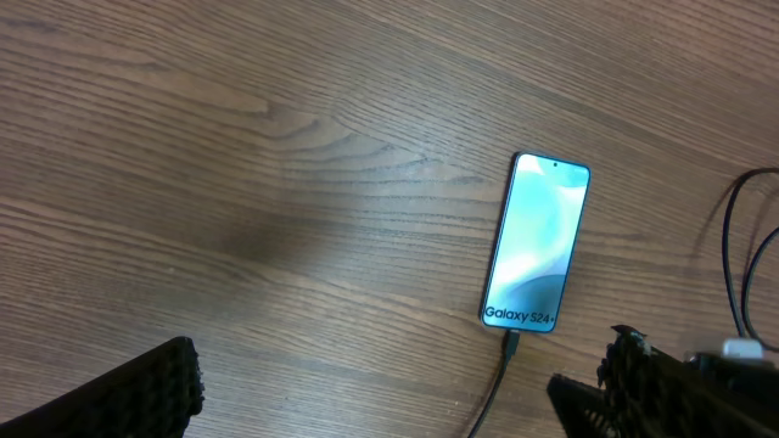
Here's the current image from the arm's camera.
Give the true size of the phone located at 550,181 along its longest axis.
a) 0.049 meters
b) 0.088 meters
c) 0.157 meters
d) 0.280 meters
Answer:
c)
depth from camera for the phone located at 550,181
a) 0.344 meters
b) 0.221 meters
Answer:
a)
